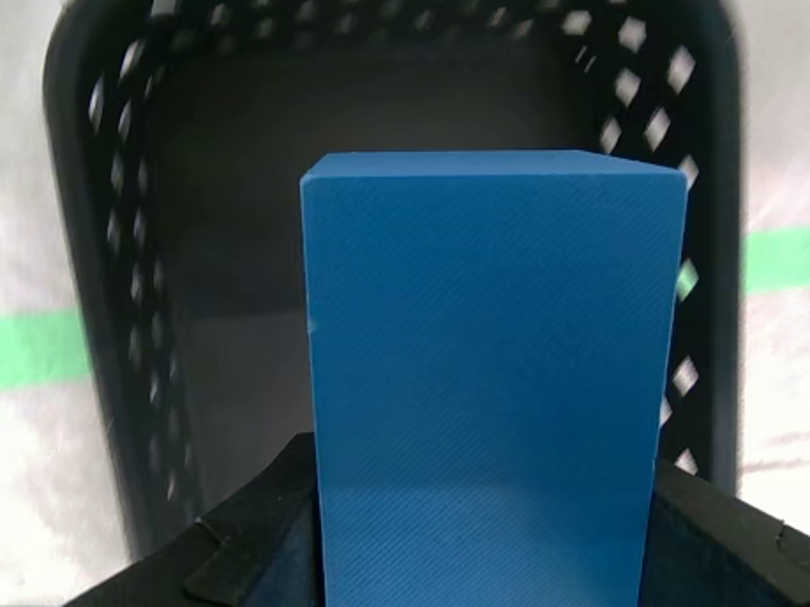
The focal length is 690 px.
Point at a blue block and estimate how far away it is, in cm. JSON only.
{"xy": [493, 288], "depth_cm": 7.3}
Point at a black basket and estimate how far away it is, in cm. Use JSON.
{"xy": [210, 67], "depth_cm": 17.4}
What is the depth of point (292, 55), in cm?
17.6
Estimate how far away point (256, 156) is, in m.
0.181
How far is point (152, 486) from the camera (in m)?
0.147
